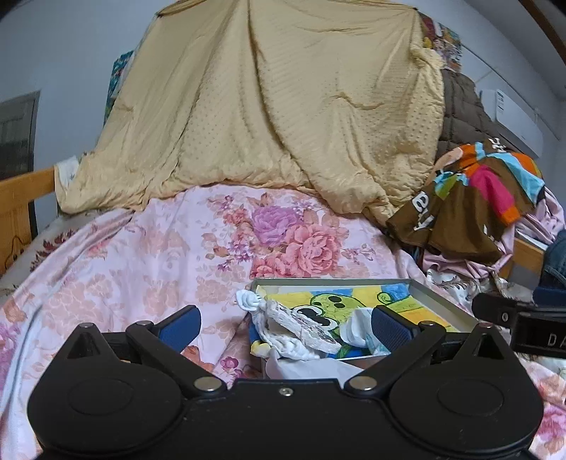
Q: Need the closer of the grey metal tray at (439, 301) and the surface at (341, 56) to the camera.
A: the grey metal tray at (439, 301)
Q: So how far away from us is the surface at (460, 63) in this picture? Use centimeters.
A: about 109.1 centimeters
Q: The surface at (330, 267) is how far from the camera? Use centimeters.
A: about 60.4 centimeters
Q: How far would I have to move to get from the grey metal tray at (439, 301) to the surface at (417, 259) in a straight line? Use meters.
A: about 0.207 meters
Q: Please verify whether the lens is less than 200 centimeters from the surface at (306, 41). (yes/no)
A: yes
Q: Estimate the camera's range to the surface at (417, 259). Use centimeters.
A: about 64.8 centimeters
